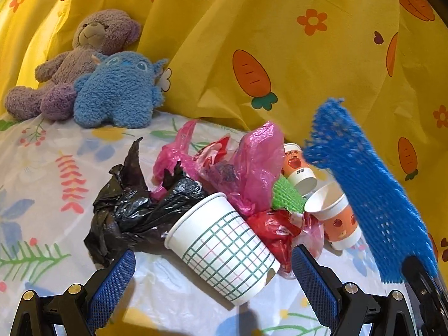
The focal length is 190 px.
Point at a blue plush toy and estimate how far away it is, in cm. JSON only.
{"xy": [117, 88], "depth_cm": 28.9}
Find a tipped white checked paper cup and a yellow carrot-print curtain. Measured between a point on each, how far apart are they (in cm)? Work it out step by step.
Tipped white checked paper cup: pixel (224, 247), depth ≈ 13.1 cm
Yellow carrot-print curtain: pixel (279, 41), depth ≈ 32.5 cm
Offset in the image plane ≈ 42.4 cm
Depth offset = 32.5 - 13.1 = 19.4 cm
Straight-line distance = √(offset in the image plane² + depth offset²) = √(42.4² + 19.4²) = 46.6 cm
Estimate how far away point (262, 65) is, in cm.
37.5
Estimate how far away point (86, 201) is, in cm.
18.2
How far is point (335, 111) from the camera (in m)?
0.114
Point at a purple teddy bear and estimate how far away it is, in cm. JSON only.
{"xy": [82, 57], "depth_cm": 30.0}
